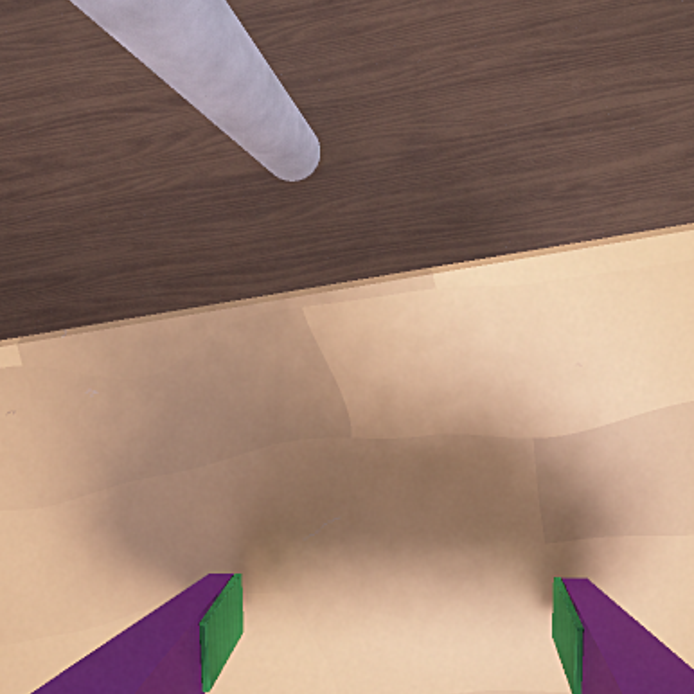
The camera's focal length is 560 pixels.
Determine how far the end effector tips are from the spot at (619, 527). Measure in metres. 0.069
What move in the gripper's own frame would carry the fingertips to the spot at (180, 444)? Measure in metres. Positive means right and down and forward. (-0.065, -0.043, 0.010)
Say how far the tool tip is from the spot at (275, 657). Measure in metres. 0.045
